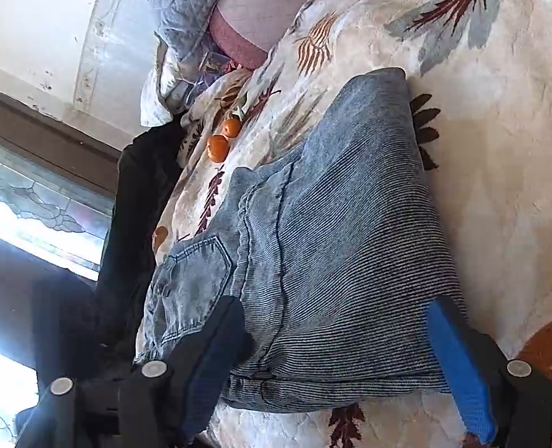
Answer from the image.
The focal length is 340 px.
Checking: how far is the folded pants @ (338, 239) from my camera right now?
approx. 18.0 centimeters
Say whether the surface at (295, 220) is located less than 14 centimeters from the camera that shot this. True or false?
false
What is the depth value of the surface at (164, 117)?
approx. 94.4 centimeters
Depth ordering question: the surface at (293, 198) in front of the surface at (325, 397) relative to the camera? True or false?
false
is the surface at (359, 120) nearer to camera compared to the surface at (515, 140)
True or false?
false
